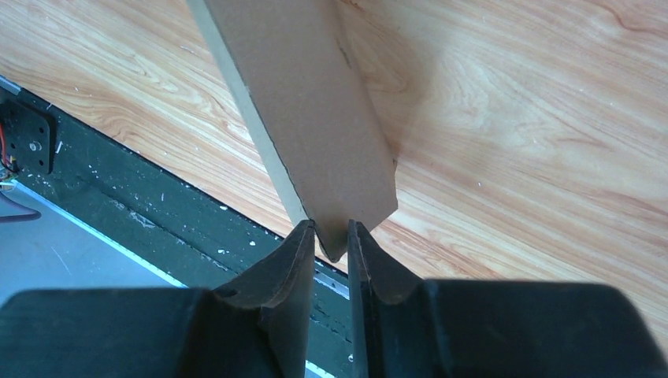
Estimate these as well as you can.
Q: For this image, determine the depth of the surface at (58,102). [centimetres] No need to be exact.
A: 34
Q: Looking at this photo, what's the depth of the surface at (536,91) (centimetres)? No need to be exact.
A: 21
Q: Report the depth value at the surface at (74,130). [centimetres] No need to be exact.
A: 35
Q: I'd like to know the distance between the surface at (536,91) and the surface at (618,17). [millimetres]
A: 53
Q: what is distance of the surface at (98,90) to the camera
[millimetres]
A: 323
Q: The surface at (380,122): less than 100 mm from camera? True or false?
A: false
